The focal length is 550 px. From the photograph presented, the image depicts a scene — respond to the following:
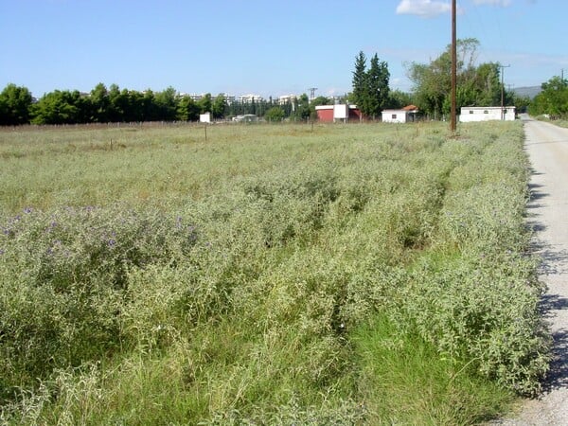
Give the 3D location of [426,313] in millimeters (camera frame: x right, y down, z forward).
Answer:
(1012, 716, 3916)

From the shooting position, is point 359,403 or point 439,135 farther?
point 439,135

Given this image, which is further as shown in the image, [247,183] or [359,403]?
[247,183]

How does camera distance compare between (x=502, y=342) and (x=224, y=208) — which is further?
(x=224, y=208)

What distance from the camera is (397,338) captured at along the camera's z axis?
404cm

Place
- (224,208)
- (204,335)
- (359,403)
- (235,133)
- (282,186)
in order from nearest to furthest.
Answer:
(359,403) → (204,335) → (224,208) → (282,186) → (235,133)

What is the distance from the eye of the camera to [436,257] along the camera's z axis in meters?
6.69

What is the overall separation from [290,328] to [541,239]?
5.51 meters

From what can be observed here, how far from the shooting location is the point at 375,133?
133 ft

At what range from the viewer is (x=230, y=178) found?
13.8 m

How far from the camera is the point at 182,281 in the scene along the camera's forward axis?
4668mm

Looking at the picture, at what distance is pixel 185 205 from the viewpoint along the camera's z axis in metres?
8.93

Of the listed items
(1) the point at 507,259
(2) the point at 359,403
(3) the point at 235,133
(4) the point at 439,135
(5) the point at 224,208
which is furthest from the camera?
(3) the point at 235,133

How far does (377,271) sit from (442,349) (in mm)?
1303

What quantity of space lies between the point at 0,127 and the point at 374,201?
58.7 metres

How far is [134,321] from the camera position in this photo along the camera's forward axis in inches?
168

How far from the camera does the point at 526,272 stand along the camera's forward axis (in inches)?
185

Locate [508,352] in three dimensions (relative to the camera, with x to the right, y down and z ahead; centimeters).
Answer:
(146, 91, 358)

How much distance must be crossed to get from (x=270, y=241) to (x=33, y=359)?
12.0 ft

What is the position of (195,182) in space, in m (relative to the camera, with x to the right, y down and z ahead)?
(-2.13, -0.74, 13.27)

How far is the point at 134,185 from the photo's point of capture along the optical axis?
13578 mm

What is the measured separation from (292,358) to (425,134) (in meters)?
30.0

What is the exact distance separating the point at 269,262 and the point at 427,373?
2.28m
